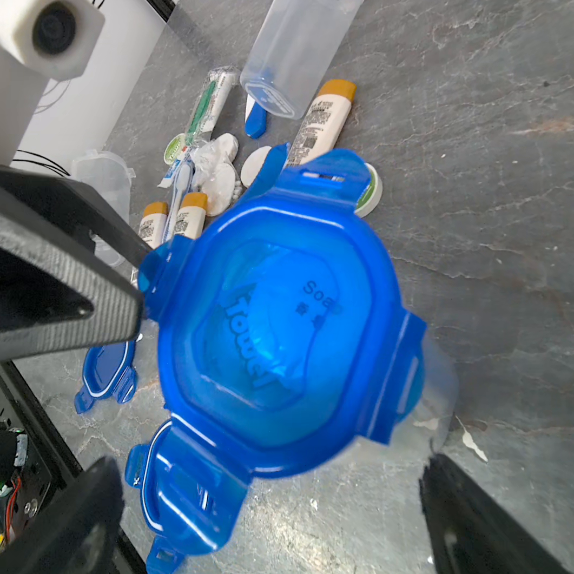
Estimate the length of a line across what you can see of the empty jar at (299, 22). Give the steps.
Real size ≈ 7.9 cm
Edge pixels: (269, 9), (341, 41)
Size in the image = √((341 − 269)² + (41 − 9)²) = 79 px
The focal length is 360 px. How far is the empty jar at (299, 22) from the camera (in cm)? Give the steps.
Distance from the camera = focal length × real size ÷ size in the image = 360 × 7.9 ÷ 79 = 36.0 cm
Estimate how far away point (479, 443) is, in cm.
19.5
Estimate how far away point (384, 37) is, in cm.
35.2
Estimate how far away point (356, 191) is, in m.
0.120
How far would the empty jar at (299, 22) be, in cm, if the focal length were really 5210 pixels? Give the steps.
Distance from the camera = focal length × real size ÷ size in the image = 5210 × 7.9 ÷ 79 = 521.0 cm
